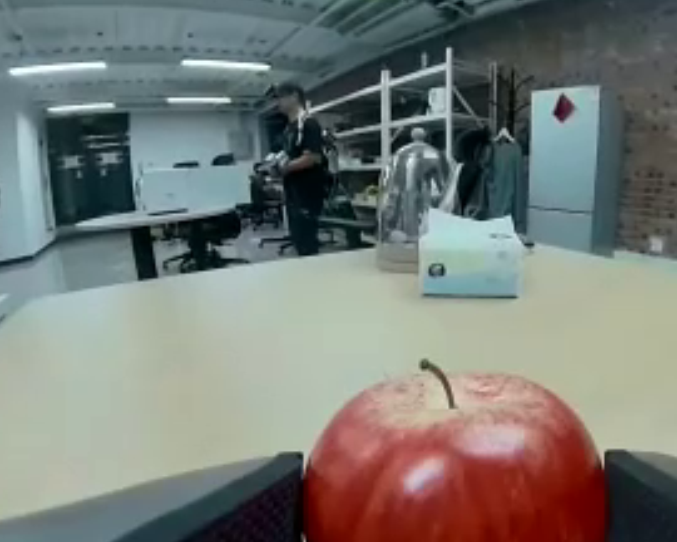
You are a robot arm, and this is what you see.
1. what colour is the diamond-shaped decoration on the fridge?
the diamond-shaped decoration is red.
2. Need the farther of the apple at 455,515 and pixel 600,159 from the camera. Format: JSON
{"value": "pixel 600,159"}
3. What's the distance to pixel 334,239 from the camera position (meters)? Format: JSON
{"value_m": 5.04}
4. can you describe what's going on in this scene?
a gripper is holding an apple above or near a pale table, with a tissue box and a clear glass dome further back on it. behind that is an office-like room where a person in dark clothes stands near desks and chairs. there are also white shelves, some hanging clothes and a fridge by a brick wall.
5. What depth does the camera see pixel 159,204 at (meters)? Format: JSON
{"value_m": 2.29}
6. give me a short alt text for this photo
a gripper's view of a red apple at a light-coloured table, with a person standing in the office behind.
